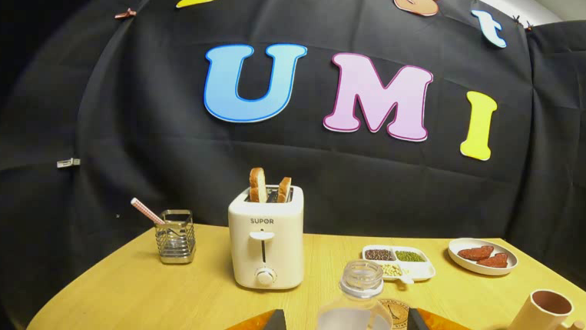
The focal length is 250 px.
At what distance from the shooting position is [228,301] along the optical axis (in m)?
0.323

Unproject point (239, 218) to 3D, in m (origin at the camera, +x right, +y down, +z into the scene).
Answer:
(-0.080, 0.085, 0.351)

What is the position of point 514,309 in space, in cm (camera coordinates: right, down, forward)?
(37.7, 27.5, 23.4)

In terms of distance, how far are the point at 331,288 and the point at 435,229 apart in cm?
57.3

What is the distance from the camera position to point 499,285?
327 mm

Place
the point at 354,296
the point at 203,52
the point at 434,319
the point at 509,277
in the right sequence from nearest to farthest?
the point at 434,319, the point at 354,296, the point at 509,277, the point at 203,52

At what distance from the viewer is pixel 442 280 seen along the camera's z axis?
38.3 cm

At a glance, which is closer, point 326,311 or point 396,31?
point 326,311

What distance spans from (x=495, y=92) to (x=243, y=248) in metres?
1.084

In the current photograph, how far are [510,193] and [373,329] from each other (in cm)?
107.3

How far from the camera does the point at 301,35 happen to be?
714mm

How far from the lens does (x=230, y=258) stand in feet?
1.556

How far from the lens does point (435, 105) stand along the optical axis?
73.1 centimetres

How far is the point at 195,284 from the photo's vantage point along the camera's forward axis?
0.364 m

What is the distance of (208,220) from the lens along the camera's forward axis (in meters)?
0.708

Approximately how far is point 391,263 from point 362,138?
1.402 feet

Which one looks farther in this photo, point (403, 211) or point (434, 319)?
point (403, 211)

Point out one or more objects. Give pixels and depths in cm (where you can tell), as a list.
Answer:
- white toaster (266,247): 35.0 cm
- wooden table (130,301)
- round brown coaster (398,314)
- beige cup (540,320): 12.3 cm
- metal holder (175,235): 42.9 cm
- divided dish (399,261): 45.1 cm
